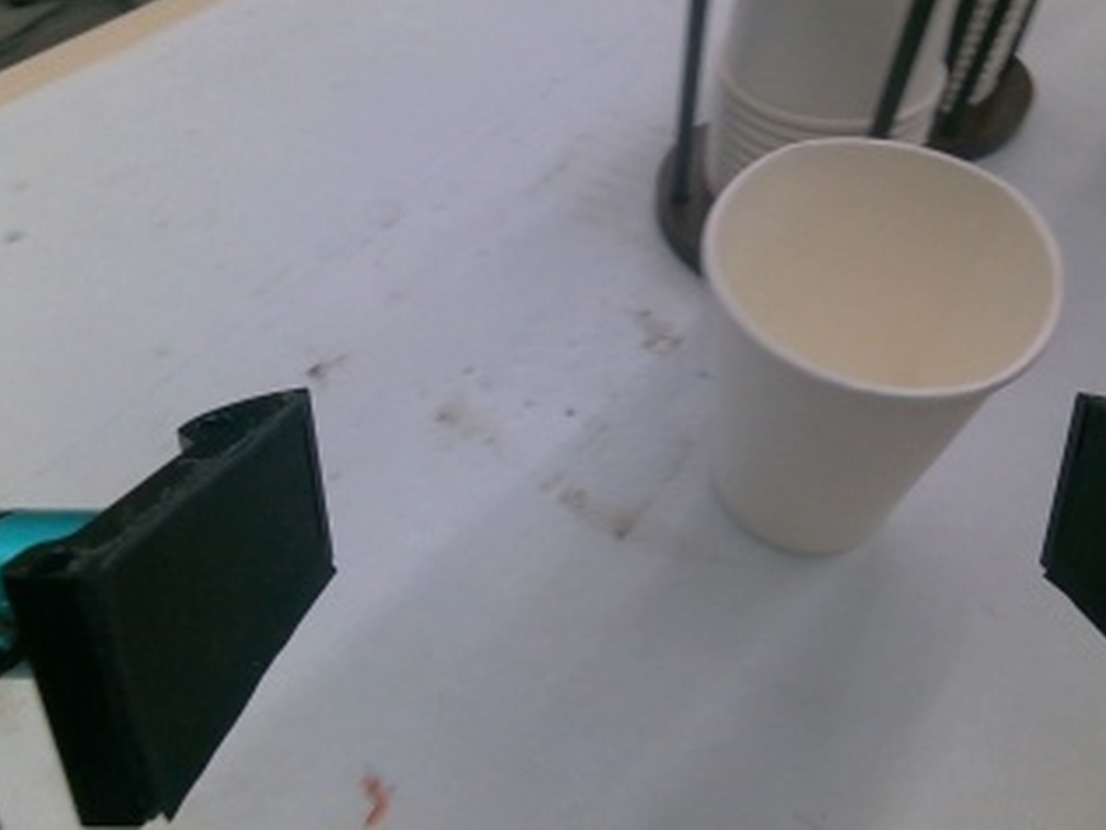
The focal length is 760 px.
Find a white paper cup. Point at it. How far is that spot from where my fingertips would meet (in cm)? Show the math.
Where the fingertips would meet: pixel (680, 460), depth: about 11.4 cm
White paper cup: pixel (880, 253), depth: about 19.1 cm
Ahead = object depth - fingertip depth = 19.1 - 11.4 = 7.7 cm
Right of the fingertips: about 5.7 cm
Down from the fingertips: about -4.7 cm
Total distance = sqrt(ahead^2 + right^2 + down^2) = sqrt(7.7^2 + 5.7^2 + (-4.7)^2) = 10.7 cm
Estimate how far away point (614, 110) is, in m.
0.342
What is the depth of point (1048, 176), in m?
0.313
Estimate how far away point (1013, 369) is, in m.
0.139
